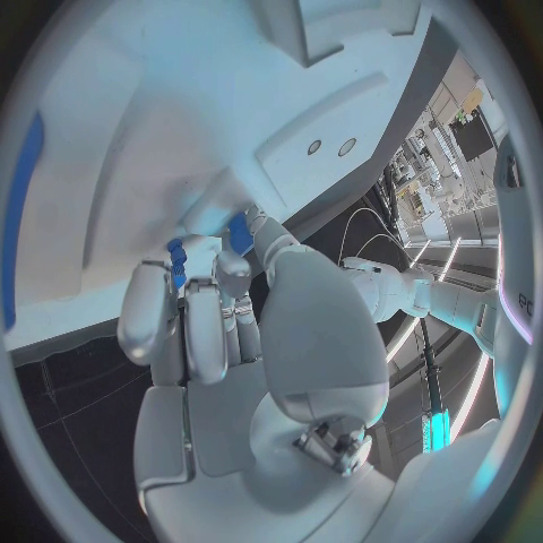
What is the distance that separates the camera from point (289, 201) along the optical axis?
167 mm

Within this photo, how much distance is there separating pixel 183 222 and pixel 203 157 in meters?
0.044

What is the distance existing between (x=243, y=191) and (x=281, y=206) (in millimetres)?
67

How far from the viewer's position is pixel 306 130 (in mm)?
84

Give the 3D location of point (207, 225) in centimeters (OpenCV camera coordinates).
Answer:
(-4.6, -2.9, 11.3)

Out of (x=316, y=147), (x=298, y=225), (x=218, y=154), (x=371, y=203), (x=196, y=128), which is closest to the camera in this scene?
(x=196, y=128)

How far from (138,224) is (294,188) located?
5.42 inches

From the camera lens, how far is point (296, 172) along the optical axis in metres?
0.122

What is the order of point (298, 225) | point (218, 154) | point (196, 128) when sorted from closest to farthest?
point (196, 128)
point (218, 154)
point (298, 225)

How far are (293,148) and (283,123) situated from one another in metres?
0.018

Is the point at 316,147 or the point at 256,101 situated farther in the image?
the point at 316,147

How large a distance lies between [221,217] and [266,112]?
0.233 ft

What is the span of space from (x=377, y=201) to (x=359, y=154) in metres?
0.588

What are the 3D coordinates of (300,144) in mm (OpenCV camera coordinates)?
(24, -72, 93)

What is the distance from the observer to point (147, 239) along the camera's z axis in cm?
8.9

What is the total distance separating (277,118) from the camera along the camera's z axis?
0.242ft

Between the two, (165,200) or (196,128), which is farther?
(165,200)

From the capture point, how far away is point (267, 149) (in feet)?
0.291

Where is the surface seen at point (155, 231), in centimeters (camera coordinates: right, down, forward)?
(-7.8, -2.2, 8.9)

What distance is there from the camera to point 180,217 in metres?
0.096

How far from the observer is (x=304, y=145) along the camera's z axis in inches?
3.78

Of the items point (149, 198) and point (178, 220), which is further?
point (178, 220)

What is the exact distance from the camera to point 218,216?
0.114 m
